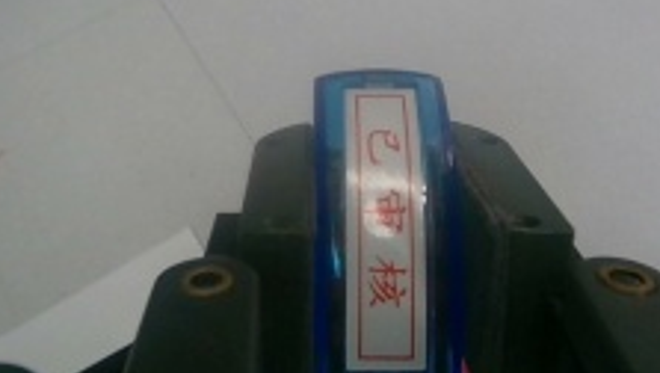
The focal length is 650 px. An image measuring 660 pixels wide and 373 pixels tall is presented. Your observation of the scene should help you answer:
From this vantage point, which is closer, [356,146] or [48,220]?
[356,146]

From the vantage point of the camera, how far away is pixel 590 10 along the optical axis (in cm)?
23.9

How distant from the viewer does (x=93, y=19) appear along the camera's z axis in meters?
0.250

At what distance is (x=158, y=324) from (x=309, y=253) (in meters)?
0.019

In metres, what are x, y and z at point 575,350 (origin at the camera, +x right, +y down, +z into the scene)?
(0.026, 0.017, 0.070)

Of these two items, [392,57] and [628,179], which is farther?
[392,57]

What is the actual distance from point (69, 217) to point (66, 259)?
14 millimetres

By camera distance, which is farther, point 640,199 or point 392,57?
point 392,57

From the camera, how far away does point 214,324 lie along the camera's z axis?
0.208 ft

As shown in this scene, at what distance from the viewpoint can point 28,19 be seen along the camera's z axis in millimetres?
252

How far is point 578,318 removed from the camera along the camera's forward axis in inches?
2.71

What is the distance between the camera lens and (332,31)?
241mm

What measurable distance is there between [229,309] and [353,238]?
2.1 centimetres

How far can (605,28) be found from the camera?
235 mm

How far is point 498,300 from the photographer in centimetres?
7.5

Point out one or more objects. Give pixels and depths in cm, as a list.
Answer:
- blue stamp (389, 232): 8.1 cm

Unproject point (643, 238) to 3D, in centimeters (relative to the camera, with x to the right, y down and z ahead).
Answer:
(9.6, 1.6, 20.0)

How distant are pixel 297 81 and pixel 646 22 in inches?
5.15
